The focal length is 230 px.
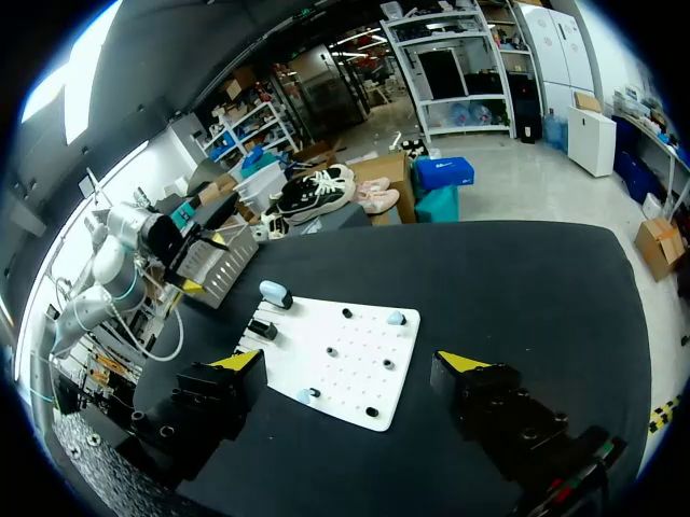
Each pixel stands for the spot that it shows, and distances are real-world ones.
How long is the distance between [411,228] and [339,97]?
478.7cm

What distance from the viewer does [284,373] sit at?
0.30 m

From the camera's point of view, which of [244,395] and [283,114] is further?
[283,114]

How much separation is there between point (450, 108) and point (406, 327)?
122.10 inches

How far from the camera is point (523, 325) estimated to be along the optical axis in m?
0.21

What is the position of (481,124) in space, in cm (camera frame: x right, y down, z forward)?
(166.2, -184.9, 207.6)

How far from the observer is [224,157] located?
12.467ft

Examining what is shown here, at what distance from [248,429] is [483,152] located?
2738 mm

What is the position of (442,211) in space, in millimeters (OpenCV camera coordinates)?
(512, -325, 1152)

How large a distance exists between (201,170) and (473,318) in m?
4.87

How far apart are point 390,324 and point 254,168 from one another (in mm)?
2732

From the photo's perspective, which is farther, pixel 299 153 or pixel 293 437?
pixel 299 153

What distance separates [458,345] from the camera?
0.24 m

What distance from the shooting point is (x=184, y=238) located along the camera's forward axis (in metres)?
0.35

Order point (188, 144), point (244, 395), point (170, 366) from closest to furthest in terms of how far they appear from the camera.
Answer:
1. point (244, 395)
2. point (170, 366)
3. point (188, 144)

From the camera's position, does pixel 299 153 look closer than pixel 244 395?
No

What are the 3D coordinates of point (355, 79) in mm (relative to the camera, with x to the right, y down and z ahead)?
(113, -3892, 3406)

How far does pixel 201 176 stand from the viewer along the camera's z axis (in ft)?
11.05

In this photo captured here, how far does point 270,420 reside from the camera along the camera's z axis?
0.847ft

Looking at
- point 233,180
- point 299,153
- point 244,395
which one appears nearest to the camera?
point 244,395

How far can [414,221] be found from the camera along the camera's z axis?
1208mm

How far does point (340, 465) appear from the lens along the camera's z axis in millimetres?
189

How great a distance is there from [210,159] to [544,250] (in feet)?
17.54
